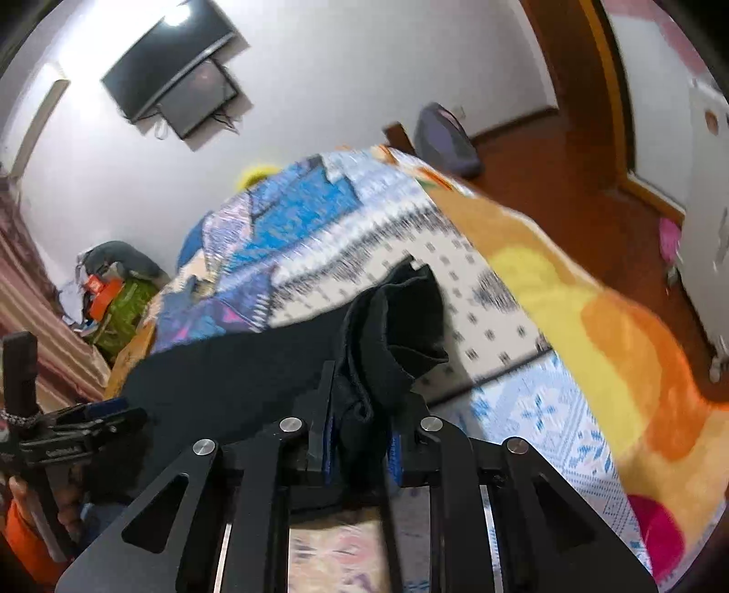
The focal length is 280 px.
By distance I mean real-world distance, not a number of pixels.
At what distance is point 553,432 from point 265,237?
521 millimetres

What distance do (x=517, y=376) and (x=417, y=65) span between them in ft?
5.719

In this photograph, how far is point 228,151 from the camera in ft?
4.194

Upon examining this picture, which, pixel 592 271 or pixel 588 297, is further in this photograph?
pixel 592 271

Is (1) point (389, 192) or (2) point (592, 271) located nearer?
(1) point (389, 192)

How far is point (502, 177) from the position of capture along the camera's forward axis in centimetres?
120.6

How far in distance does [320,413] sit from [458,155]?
1506mm

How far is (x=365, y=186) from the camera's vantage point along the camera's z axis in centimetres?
44.4

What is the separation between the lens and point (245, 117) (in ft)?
3.878

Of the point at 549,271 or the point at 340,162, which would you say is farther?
the point at 340,162

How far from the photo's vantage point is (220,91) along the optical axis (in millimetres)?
998

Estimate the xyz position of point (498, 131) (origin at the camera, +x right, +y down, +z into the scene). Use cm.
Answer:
(98.0, -118.0, 149.3)

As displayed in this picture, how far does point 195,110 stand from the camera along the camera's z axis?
1.019 m

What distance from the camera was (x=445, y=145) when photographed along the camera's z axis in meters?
1.241

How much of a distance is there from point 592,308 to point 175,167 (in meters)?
1.799

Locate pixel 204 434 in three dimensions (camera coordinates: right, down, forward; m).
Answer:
(-0.119, 0.104, 0.182)

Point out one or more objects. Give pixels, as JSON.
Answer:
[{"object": "television", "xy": [171, 79]}]

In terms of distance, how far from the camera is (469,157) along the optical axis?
1.248 metres
